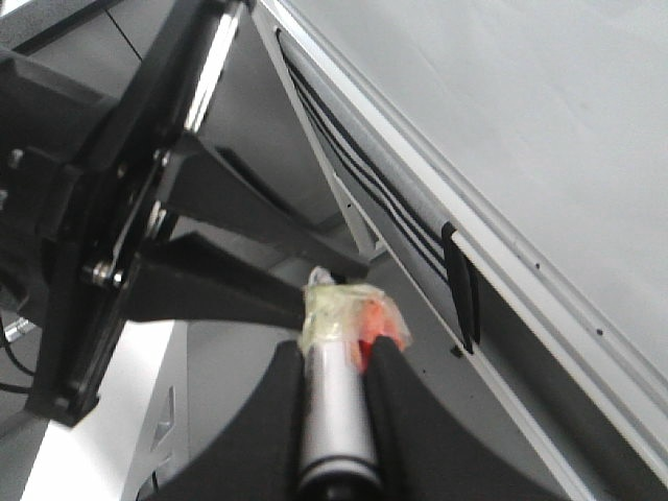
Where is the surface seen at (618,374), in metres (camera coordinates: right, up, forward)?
(0.156, -0.075, 0.288)

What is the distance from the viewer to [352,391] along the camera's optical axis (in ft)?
0.32

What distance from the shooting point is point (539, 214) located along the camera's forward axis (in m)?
0.26

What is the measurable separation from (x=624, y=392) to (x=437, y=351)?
0.93 metres

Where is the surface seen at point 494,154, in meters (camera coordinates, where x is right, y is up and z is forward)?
(0.081, 0.044, 0.267)

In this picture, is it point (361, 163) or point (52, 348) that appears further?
point (361, 163)

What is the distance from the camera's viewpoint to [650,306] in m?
0.21

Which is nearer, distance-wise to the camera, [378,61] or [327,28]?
[378,61]

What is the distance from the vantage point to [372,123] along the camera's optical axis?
0.47m

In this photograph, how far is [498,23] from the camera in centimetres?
20.1

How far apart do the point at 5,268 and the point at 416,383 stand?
0.14m

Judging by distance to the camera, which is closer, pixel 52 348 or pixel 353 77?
pixel 52 348

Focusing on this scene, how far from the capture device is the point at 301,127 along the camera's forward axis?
1061 mm

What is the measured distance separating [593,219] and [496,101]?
2.66 inches

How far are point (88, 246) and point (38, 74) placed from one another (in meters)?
0.06

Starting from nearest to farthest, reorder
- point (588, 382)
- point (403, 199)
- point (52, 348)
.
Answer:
point (52, 348), point (588, 382), point (403, 199)

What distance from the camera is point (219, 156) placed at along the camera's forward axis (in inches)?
6.61

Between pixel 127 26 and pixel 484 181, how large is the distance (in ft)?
2.29

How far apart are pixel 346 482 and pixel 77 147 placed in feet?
0.41

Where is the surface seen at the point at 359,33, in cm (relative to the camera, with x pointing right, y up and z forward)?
(1.5, 14.7, 36.8)

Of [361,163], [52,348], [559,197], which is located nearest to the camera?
[52,348]

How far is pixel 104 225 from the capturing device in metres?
0.16

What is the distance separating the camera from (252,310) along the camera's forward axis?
17.4 cm
